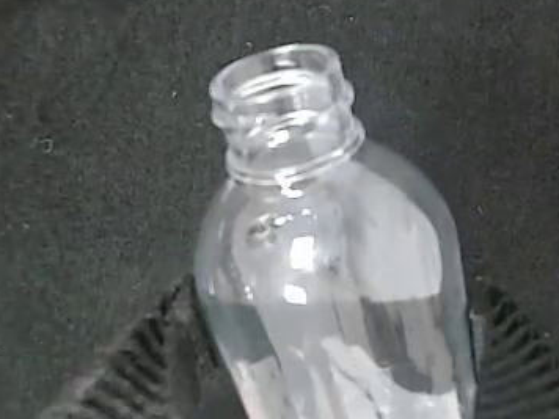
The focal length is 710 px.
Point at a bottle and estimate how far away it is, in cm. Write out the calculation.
Position in the image: (328, 269)
Opposite edges: (217, 341), (464, 305)
Size in pixels = √((464 − 217)² + (341 − 305)²) = 250 px
Actual size ≈ 4.5 cm
Depth = focal length × actual size ÷ size in pixels = 710 × 4.5 ÷ 250 = 12.8 cm
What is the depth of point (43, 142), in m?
0.188
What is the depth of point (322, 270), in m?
0.121
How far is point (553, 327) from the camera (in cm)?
21.5
